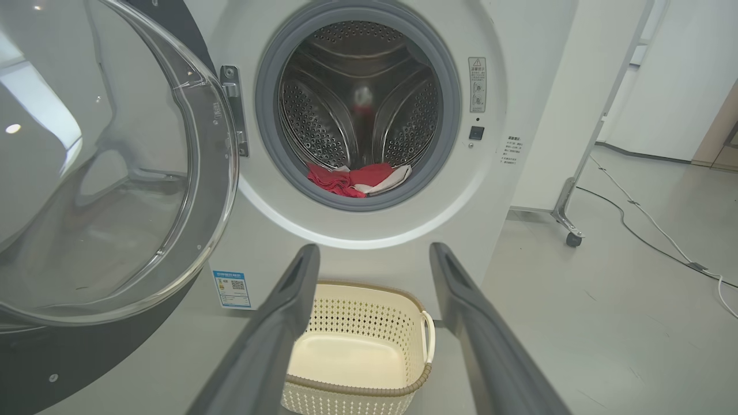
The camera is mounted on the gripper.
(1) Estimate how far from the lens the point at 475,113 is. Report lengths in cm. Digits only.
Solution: 43.6
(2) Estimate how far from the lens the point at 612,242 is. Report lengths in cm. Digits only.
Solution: 114.4
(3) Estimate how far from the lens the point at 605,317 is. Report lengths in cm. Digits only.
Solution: 75.7
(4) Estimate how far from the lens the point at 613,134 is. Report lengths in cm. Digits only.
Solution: 261.7
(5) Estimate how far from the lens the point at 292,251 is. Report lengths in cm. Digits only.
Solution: 53.5
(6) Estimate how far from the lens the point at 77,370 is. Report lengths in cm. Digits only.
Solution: 23.1
